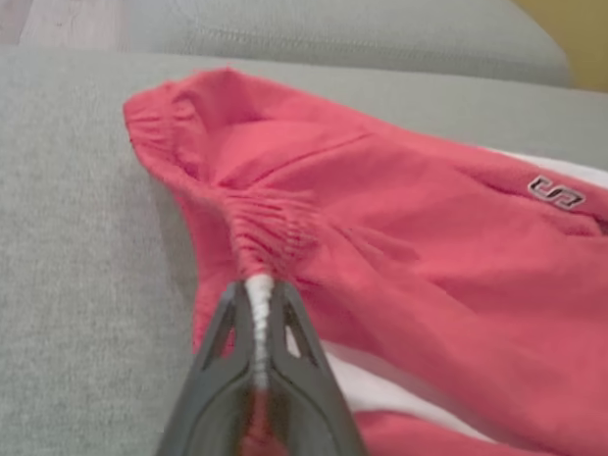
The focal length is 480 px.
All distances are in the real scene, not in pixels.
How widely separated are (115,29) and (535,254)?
1.257m

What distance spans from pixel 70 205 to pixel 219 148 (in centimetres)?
7.2

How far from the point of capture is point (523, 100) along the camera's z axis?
412 millimetres

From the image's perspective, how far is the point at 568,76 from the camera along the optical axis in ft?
2.255

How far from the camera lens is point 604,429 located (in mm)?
143

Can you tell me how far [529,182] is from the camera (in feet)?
0.764

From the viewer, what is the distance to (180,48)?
1.686 ft

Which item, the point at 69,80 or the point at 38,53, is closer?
the point at 69,80

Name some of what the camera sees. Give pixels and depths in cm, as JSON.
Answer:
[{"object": "garment", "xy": [512, 294], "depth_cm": 18.9}]

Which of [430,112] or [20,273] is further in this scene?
[430,112]

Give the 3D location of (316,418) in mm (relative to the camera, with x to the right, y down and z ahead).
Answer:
(2, 29, 71)

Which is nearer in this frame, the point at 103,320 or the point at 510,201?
the point at 103,320

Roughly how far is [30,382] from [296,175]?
119mm

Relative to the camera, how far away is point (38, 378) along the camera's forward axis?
0.482 ft

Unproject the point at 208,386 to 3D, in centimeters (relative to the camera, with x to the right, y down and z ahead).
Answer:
(-1.5, 2.5, 7.3)

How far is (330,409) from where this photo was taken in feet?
0.237

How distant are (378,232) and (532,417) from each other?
79mm

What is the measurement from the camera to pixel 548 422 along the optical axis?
13.9 cm
